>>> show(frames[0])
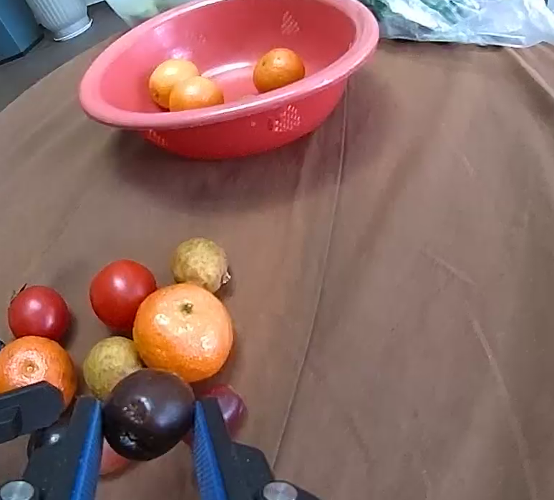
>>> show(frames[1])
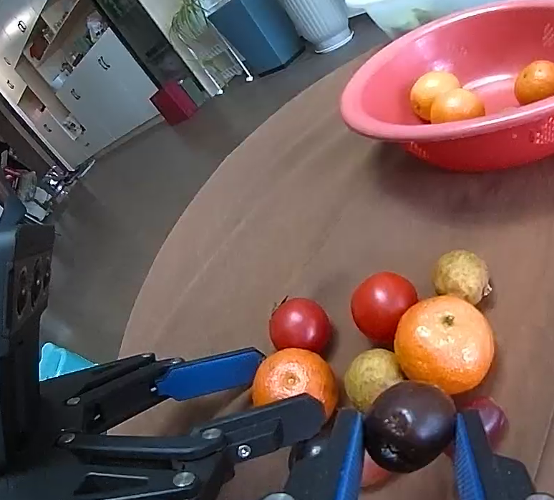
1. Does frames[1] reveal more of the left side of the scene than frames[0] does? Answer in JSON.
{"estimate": "yes"}
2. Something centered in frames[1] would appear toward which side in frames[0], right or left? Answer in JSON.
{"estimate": "left"}
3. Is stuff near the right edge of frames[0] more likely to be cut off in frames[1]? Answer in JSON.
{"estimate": "yes"}
